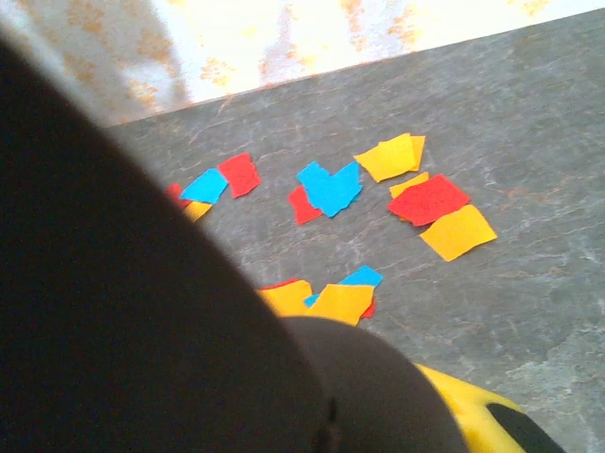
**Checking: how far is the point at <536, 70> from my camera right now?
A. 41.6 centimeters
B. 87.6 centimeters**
A

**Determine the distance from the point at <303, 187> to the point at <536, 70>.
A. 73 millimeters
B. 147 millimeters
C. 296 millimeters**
C

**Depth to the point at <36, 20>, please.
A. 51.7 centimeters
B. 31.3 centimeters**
A

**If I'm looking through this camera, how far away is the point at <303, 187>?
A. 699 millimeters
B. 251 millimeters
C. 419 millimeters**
C

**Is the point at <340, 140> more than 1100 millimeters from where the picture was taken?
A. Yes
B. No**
B

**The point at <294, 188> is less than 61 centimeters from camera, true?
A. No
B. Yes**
B

